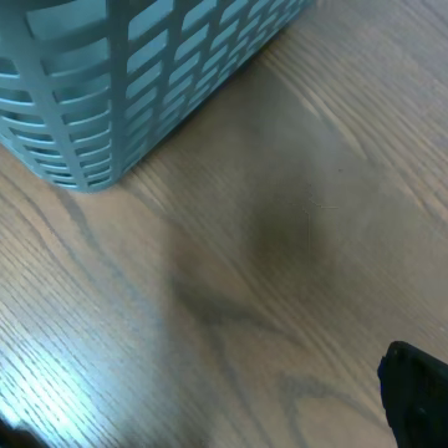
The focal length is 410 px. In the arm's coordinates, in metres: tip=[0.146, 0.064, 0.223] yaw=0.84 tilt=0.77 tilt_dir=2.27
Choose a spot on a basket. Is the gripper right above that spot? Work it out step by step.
Basket: pixel (77, 75)
Going straight down, the gripper lands at: (141, 356)
Gap right in the picture ≈ -0.036 m
Gap up in the picture ≈ 0.107 m
Picture right, in the arm's axes = (cos(yaw), sin(yaw)) = (cos(0.84), sin(0.84)) = (0.667, 0.745)
Picture up, in the arm's axes = (-sin(yaw), cos(yaw)) = (-0.745, 0.667)
Move = gap right × picture right + gap up × picture up = -0.036 × (0.667, 0.745) + 0.107 × (-0.745, 0.667) = (-0.104, 0.045) m
New position = tip + move = (0.146, 0.064) + (-0.104, 0.045) = (0.042, 0.109) m
Length of the move = √((-0.104)² + 0.045²) = 0.113 m
Lined up (within 0.02 m)? 0.113 ≥ 0.02, so no
